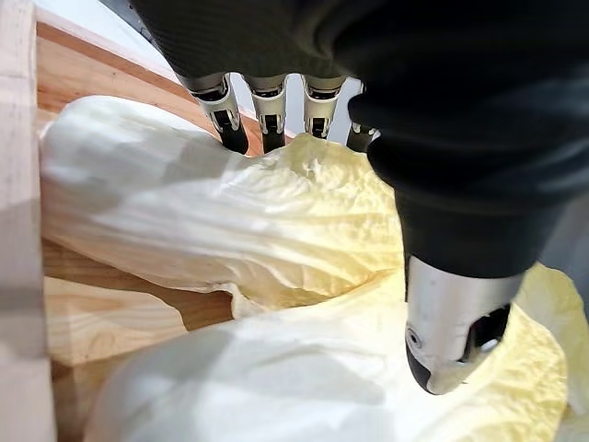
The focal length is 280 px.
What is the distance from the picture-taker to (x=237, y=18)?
0.06m

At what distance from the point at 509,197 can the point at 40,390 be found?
0.12m

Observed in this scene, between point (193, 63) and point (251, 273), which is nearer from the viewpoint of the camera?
point (193, 63)

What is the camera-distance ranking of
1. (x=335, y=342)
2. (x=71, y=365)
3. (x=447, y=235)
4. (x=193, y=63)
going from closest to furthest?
(x=447, y=235) < (x=193, y=63) < (x=71, y=365) < (x=335, y=342)

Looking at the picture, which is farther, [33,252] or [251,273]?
[251,273]

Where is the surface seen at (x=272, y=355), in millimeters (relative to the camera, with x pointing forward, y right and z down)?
(131, -14, 59)

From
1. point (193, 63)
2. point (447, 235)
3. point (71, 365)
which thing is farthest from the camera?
point (71, 365)

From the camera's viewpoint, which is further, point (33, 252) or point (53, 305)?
point (53, 305)

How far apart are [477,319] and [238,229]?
96 mm

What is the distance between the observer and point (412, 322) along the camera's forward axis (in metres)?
0.09

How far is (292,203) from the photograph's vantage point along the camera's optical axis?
0.456 feet

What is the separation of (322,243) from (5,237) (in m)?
0.12

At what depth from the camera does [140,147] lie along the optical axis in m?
0.12

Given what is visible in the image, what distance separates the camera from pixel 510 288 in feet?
0.23

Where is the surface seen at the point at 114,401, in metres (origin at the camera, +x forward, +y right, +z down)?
(0.101, -0.069, 0.063)

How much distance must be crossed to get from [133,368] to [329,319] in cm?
9.2

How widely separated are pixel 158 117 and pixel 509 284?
0.15m

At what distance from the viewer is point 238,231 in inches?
5.06

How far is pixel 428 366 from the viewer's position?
9.2 centimetres

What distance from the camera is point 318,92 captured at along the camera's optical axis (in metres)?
0.13

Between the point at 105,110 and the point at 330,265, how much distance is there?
0.415 ft

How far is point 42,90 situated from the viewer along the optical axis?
158 mm

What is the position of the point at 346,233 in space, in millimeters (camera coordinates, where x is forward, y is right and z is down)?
(145, 23, 2)
